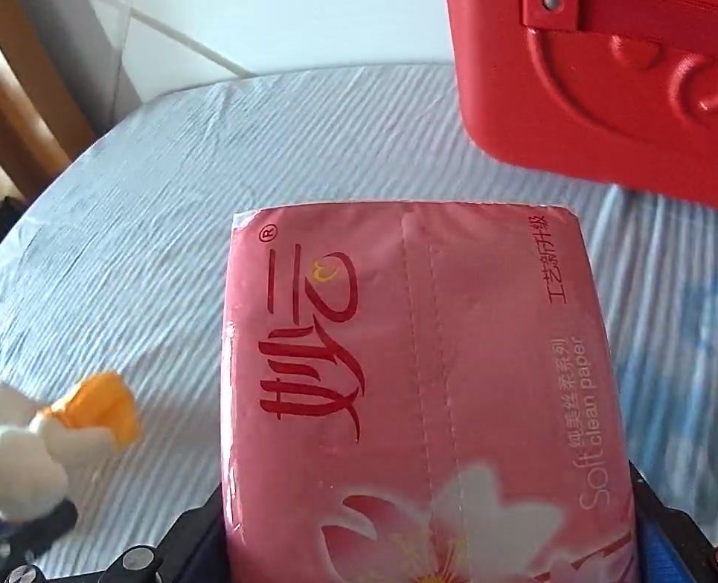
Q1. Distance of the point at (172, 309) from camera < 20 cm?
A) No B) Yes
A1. A

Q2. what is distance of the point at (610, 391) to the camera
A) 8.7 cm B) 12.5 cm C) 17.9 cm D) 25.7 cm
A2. A

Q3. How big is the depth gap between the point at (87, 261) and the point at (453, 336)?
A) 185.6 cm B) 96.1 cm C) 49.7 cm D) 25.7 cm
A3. D

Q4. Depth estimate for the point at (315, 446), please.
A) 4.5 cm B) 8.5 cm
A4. B

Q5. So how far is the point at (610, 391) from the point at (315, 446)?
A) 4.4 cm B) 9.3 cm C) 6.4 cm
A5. C

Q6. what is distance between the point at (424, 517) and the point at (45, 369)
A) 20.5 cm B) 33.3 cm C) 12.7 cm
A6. B

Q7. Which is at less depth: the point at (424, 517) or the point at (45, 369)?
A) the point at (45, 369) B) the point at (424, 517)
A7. B

